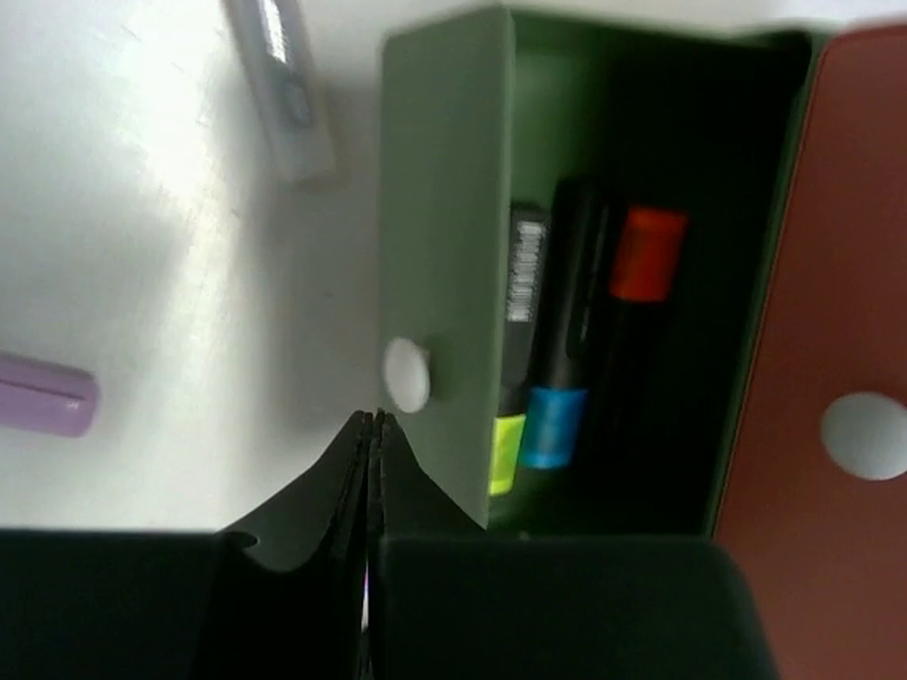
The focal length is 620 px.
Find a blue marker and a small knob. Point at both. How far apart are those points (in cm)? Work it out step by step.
Blue marker: pixel (584, 224), depth ≈ 21.3 cm
Small knob: pixel (408, 378), depth ≈ 17.6 cm
Offset in the image plane ≈ 8.0 cm
Depth offset = 21.3 − 17.6 = 3.7 cm
Total distance = √(offset in the image plane² + depth offset²) = √(8.0² + 3.7²) = 8.8 cm
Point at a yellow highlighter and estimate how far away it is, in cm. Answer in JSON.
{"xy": [528, 219], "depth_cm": 20.1}
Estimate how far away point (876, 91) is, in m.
0.14
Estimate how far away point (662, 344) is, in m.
0.24
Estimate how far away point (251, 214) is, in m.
0.25
